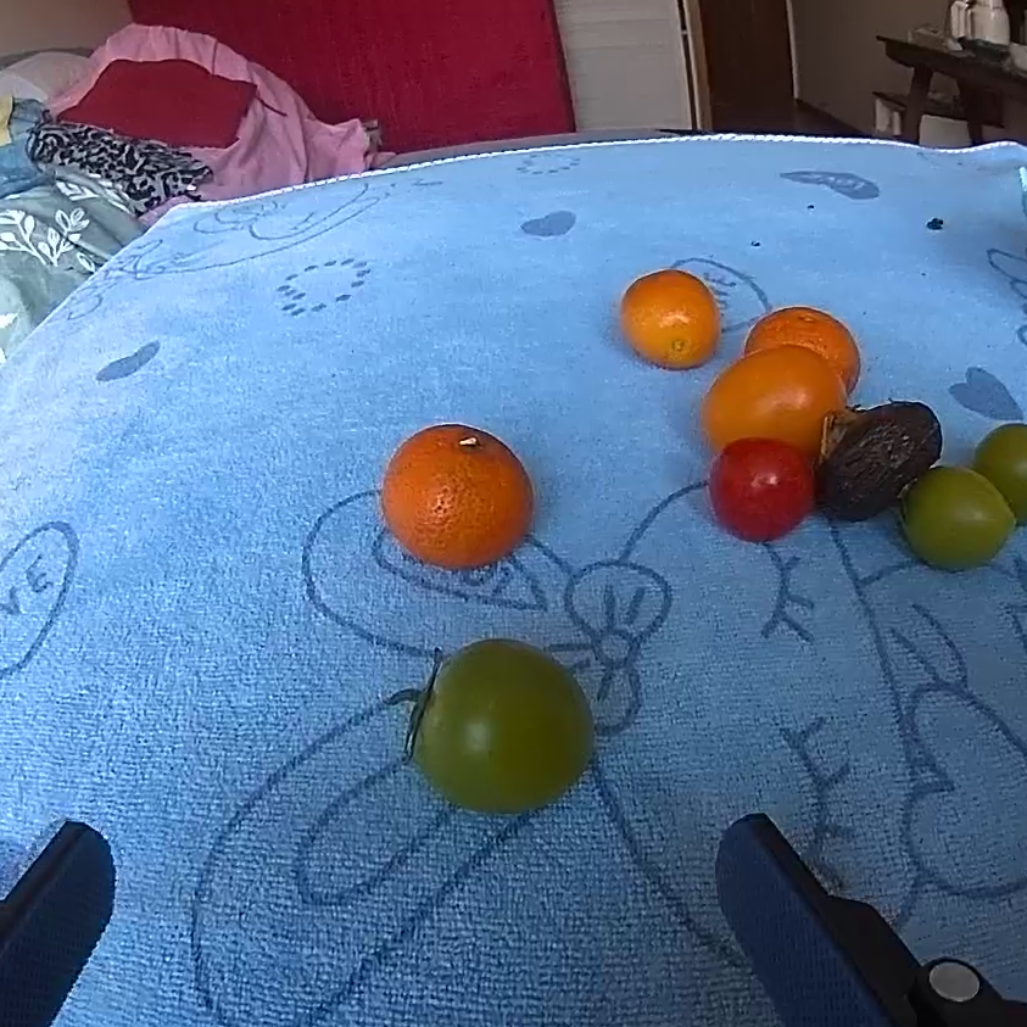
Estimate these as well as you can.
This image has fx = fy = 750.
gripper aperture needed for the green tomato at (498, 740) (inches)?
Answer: 1.3 inches
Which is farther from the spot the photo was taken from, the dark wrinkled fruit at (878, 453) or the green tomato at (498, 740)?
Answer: The dark wrinkled fruit is deeper.
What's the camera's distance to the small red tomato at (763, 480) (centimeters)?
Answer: Estimated at 17.3 centimeters.
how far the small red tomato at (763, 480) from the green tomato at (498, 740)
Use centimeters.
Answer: About 10.1 centimeters apart.
